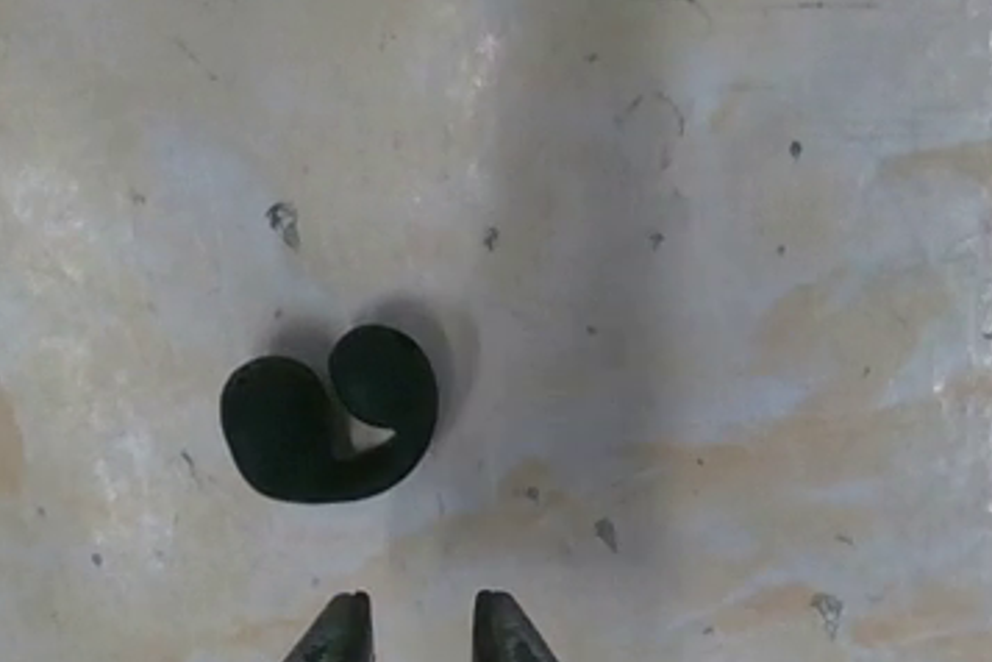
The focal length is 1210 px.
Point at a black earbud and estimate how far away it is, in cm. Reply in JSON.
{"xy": [279, 421], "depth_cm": 14.7}
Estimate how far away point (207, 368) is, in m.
0.16
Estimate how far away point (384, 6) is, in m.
0.14
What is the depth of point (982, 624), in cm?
15.1
